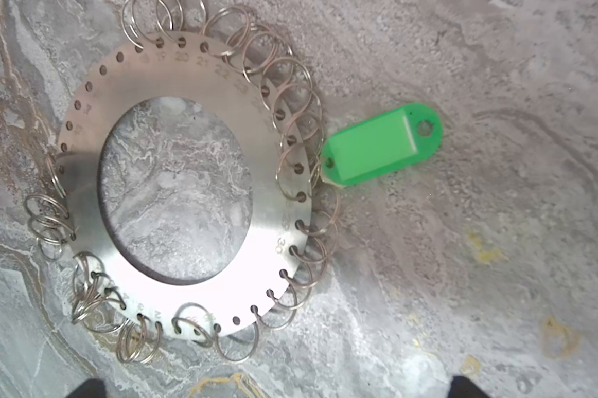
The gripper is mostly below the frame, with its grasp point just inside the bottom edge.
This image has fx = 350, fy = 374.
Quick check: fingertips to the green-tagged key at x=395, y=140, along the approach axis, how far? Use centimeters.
7.4
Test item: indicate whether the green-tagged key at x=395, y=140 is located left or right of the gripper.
right
